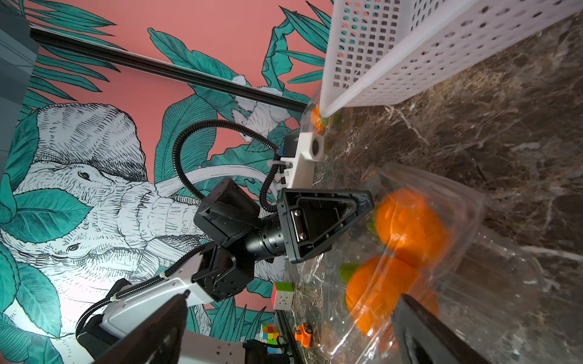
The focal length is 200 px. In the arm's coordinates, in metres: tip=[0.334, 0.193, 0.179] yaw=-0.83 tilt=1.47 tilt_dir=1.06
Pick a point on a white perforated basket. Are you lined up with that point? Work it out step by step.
White perforated basket: at (399, 44)
Going straight down, the gripper lands at: (545, 333)
Offset right in the picture ≈ 0.085 m, after correcting for the viewing angle (in raw pixels, the point is left of the landing spot)
Offset up in the picture ≈ 0.135 m
Picture right, in the arm's axes = (cos(yaw), sin(yaw)) = (cos(-0.83), sin(-0.83)) = (0.675, -0.738)
Picture up, in the arm's axes = (-sin(yaw), cos(yaw)) = (0.738, 0.675)
Move = offset right × picture right + offset up × picture up = 0.085 × (0.675, -0.738) + 0.135 × (0.738, 0.675) = (0.157, 0.028) m
Target = tip + move = (0.334, 0.193) + (0.157, 0.028) = (0.491, 0.221) m
Distance to move = √(0.157² + 0.028²) = 0.159 m
Lined up (within 0.02 m)? 0.159 ≥ 0.02, so no
